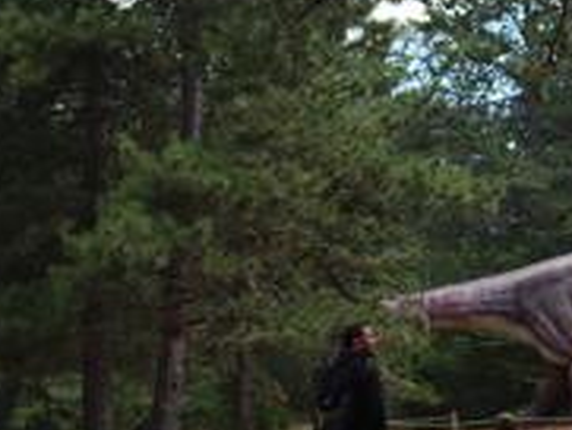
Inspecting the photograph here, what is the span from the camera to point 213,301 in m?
14.9

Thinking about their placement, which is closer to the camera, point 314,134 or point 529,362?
point 314,134

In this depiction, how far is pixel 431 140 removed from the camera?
35750 millimetres

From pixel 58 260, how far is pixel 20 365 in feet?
3.19

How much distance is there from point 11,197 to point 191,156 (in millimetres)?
2221

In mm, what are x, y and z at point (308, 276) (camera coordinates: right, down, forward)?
(207, 553, 14841)

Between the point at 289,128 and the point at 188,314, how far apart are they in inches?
75.4

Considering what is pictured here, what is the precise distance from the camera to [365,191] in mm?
14965

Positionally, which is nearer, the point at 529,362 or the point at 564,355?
the point at 564,355

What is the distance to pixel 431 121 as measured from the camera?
114 ft

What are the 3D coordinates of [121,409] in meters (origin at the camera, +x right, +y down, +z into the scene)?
(-1.93, 2.32, 20.30)

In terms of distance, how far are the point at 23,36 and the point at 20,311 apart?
2.33 metres

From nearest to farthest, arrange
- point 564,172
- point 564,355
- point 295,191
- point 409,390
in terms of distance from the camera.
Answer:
1. point 295,191
2. point 409,390
3. point 564,355
4. point 564,172

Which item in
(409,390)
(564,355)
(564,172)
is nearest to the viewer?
(409,390)

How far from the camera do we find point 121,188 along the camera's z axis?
13984mm

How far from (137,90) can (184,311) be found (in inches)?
82.7

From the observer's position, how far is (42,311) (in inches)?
562

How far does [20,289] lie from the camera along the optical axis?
14532 millimetres

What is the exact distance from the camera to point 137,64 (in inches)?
595

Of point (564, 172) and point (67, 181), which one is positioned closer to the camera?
point (67, 181)

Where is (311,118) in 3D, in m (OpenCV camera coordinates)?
(0.23, -0.88, 14.99)

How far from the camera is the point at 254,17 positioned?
891 centimetres

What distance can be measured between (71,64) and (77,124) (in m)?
0.86
